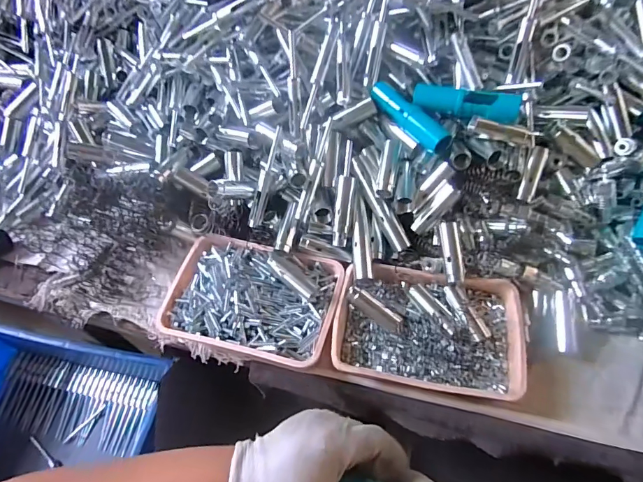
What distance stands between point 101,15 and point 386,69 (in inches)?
18.46

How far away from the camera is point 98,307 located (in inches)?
21.00

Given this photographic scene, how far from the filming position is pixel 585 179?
49.7cm

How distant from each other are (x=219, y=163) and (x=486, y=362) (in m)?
0.419

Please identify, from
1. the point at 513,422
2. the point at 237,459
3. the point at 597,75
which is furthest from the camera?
the point at 597,75

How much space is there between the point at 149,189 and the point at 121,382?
454 millimetres

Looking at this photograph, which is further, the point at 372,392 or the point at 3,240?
the point at 3,240

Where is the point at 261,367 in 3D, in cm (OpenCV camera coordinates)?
(-7.2, 15.0, 48.0)

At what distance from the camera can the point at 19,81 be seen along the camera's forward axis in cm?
66.2

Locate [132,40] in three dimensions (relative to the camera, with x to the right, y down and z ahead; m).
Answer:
(-0.312, -0.332, 0.667)

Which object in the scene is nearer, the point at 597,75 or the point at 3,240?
the point at 597,75

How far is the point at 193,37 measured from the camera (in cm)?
55.8

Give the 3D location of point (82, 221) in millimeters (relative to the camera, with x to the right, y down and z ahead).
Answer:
(-343, -28, 581)

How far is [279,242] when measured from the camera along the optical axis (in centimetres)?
49.9

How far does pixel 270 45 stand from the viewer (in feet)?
1.811

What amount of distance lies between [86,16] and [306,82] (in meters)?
0.399

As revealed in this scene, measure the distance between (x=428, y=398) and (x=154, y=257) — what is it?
0.405m

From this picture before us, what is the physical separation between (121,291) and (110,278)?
0.026 m

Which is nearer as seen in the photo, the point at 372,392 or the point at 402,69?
the point at 372,392

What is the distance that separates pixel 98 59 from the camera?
2.065 feet

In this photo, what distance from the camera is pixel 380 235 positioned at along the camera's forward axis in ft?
1.679

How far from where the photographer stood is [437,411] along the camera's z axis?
17.41 inches

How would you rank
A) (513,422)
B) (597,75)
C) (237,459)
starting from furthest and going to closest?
(597,75)
(513,422)
(237,459)
